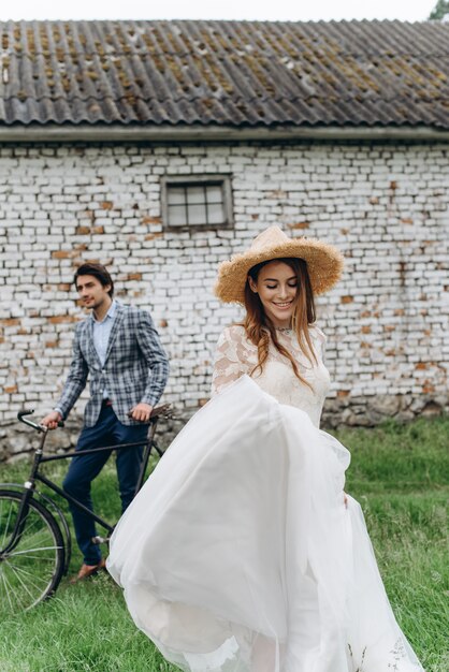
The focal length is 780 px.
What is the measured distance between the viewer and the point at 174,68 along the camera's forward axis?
10.4 metres

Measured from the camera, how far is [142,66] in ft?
34.0

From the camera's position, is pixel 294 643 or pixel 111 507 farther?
pixel 111 507

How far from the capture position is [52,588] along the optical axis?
457cm

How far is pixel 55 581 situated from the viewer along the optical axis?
4.58 metres

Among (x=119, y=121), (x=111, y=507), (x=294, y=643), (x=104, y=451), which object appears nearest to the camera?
(x=294, y=643)

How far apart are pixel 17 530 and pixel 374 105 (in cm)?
728

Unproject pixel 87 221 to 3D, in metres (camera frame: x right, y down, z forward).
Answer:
(-1.62, -1.35, 9.17)

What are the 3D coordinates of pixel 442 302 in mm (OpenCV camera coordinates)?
(2751, -428, 9836)

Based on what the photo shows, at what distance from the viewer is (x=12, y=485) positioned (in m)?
4.70

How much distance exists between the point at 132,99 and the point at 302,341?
22.7 ft

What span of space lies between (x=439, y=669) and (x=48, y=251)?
23.0ft

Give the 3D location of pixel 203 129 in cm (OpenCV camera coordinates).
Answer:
(-24, -239, 899)

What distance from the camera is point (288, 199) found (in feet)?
31.4

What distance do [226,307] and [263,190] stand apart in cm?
151

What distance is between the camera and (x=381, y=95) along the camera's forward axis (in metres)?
10.1

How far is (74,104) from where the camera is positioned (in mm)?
9109

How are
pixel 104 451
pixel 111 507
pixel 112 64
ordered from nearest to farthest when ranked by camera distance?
pixel 104 451 → pixel 111 507 → pixel 112 64

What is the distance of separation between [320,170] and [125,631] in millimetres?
6996

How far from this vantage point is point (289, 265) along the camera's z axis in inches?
130

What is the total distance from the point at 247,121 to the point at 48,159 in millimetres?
2360

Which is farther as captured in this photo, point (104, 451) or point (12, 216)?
point (12, 216)

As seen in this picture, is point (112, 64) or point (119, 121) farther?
point (112, 64)
